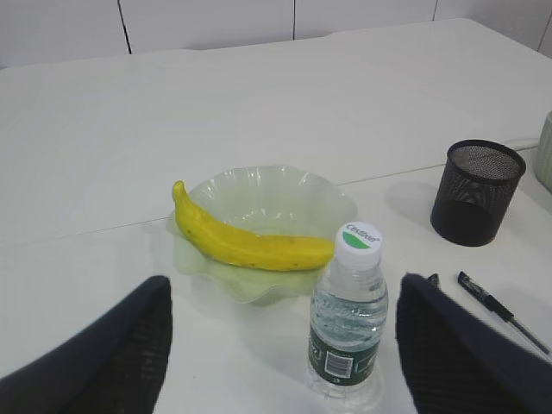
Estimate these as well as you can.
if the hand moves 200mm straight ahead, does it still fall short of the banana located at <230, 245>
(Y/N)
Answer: Y.
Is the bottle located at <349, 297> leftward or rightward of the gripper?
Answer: Right.
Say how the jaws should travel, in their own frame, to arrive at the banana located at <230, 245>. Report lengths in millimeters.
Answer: Left by 57mm; down by 155mm; forward by 324mm.
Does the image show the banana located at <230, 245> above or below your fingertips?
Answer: Above.
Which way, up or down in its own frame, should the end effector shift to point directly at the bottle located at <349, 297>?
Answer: Down.
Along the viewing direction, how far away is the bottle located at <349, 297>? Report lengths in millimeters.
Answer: 304mm.
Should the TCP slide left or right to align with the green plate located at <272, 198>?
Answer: Left.
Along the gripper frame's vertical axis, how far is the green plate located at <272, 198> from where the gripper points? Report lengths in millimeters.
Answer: Down by 136mm.
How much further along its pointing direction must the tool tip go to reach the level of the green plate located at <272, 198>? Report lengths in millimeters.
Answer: 418mm.
